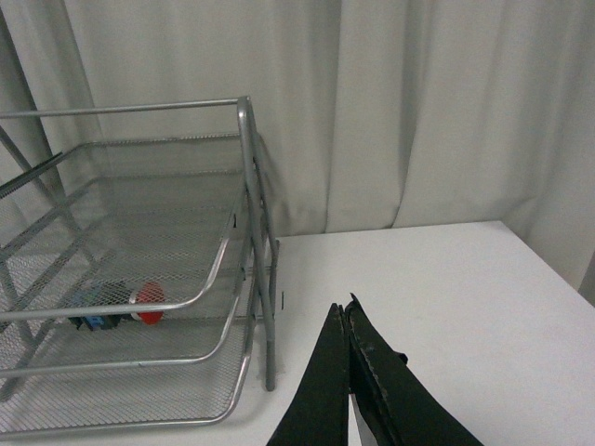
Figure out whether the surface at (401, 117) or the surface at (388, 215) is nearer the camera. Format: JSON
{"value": "surface at (401, 117)"}
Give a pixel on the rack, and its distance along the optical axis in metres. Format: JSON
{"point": [256, 233], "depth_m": 0.382}
